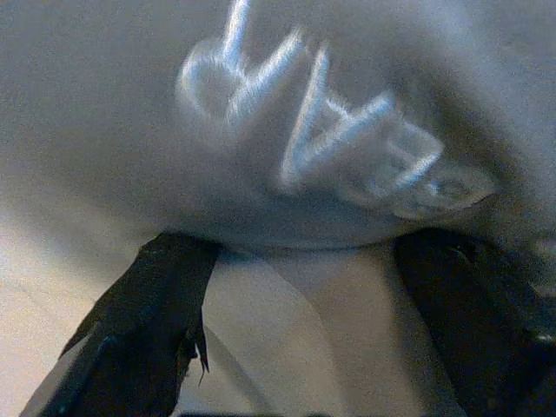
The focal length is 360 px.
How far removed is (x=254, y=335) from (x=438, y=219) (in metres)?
0.059

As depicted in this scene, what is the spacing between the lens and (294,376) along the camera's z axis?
4.02 inches

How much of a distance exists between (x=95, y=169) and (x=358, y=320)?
0.246 ft

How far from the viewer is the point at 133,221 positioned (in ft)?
0.271

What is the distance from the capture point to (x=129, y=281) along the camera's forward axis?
66mm

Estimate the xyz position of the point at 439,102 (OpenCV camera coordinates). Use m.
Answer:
(0.026, -0.018, 0.059)

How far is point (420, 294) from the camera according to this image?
79mm

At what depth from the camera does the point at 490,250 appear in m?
0.073

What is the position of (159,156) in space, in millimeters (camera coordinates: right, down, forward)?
(-23, -10, 67)

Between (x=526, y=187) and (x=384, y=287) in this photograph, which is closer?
(x=526, y=187)

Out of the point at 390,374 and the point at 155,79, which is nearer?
the point at 155,79

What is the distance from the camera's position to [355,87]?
59 millimetres

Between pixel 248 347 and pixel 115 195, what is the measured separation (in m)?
0.058

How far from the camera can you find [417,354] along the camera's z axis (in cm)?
8.5

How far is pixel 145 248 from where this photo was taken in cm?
7.8

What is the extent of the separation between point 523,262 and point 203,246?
0.074 m

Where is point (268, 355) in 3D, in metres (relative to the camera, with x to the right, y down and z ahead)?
(-0.003, 0.042, 0.103)

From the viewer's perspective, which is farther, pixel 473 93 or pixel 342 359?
pixel 342 359

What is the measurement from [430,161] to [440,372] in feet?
0.166

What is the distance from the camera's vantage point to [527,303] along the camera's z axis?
0.207ft

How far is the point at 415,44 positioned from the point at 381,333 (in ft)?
0.229
